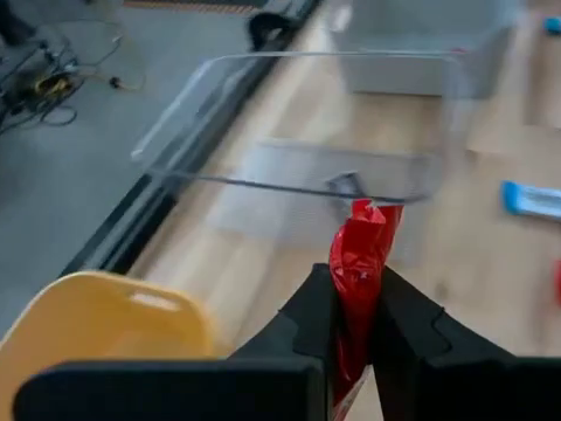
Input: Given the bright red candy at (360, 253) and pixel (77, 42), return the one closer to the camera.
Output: Closer: the bright red candy at (360, 253)
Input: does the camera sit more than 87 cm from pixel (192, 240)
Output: Nope
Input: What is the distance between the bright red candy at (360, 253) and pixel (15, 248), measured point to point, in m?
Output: Around 2.029 m, point to point.
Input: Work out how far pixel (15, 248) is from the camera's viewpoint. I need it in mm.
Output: About 1742 mm from the camera.
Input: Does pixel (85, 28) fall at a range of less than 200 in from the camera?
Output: Yep
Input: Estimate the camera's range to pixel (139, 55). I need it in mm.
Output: Estimated at 2624 mm.
